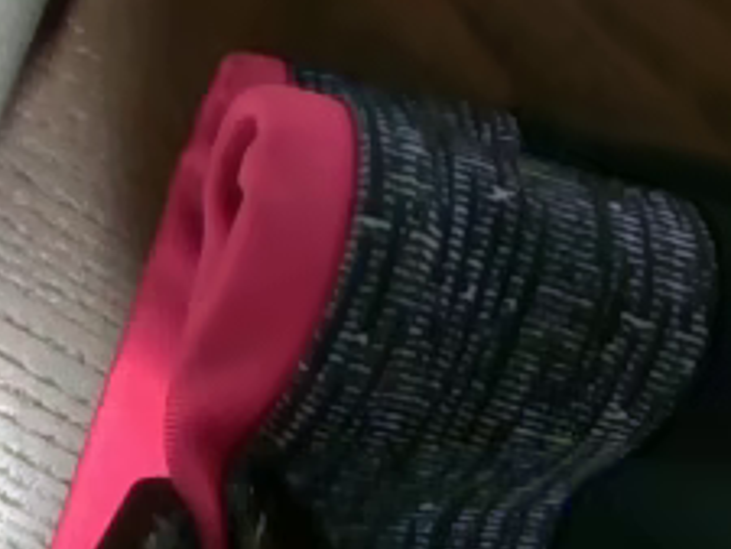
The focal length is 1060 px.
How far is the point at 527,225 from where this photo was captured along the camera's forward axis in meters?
0.11

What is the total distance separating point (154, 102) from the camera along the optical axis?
0.549 ft

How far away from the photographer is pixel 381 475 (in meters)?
0.11

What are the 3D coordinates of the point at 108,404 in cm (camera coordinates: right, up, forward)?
(-4.1, -2.1, 16.7)

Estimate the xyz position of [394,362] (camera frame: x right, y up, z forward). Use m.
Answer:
(0.002, -0.008, 0.105)

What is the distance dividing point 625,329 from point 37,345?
3.78 inches

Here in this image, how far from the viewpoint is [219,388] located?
0.324 feet

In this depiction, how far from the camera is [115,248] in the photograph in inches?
6.71

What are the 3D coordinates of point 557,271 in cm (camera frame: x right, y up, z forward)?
(1.9, 0.1, 11.3)

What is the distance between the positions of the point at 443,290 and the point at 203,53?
0.08 meters

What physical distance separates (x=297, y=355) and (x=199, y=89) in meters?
0.08

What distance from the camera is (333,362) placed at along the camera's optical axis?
0.332ft

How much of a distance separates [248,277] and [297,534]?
0.087 feet

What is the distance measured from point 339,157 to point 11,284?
8.8cm

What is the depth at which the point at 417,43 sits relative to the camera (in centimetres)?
17.5

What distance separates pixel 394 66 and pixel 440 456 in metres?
0.08

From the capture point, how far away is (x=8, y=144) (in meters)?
0.16

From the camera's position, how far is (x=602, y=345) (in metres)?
0.12
